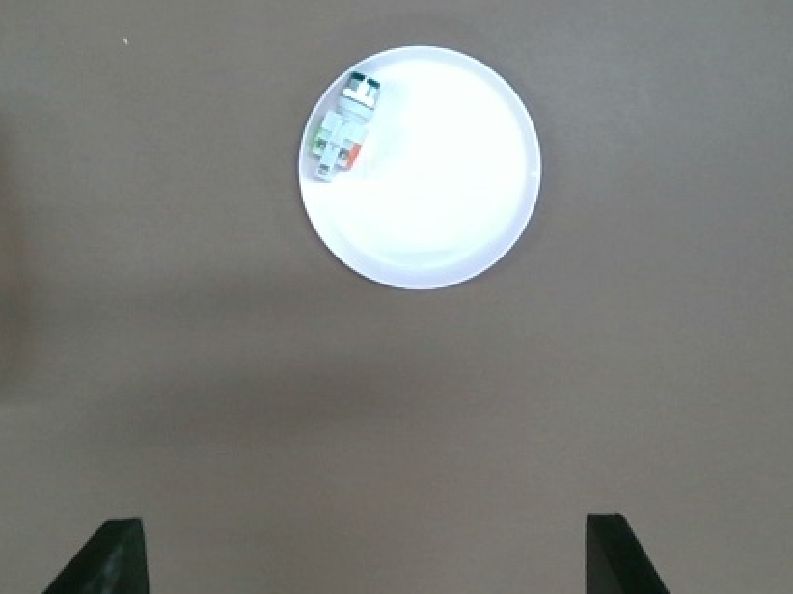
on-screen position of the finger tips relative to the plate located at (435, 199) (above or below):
Below.
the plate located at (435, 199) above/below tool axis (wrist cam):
Up: 5.7 cm.
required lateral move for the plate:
Right.
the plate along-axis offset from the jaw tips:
43.0 cm.
